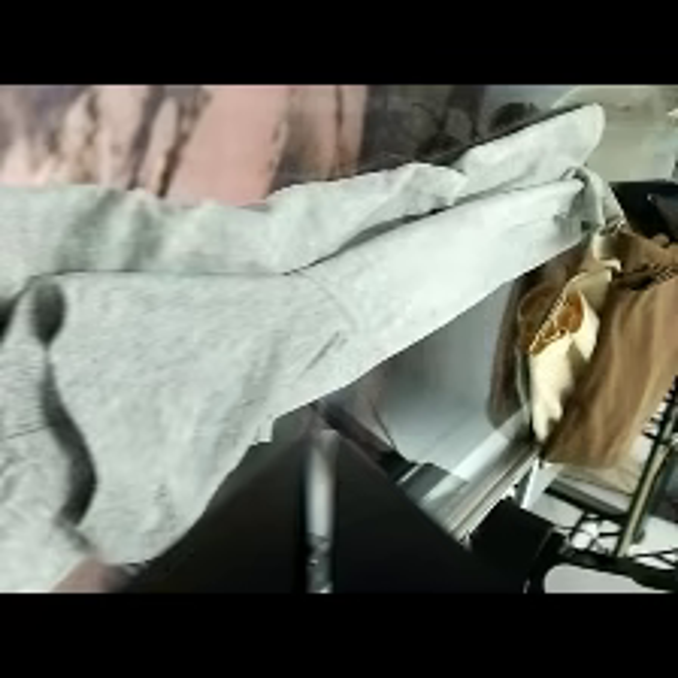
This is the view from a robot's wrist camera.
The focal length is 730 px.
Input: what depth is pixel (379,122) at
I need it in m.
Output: 0.434 m
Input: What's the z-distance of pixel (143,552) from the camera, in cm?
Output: 37.2 cm
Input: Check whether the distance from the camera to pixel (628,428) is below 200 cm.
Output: Yep
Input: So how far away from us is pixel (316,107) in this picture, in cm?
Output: 38.1 cm
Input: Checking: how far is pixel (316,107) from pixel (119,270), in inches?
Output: 5.6 in
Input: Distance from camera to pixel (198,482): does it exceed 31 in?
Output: Nope
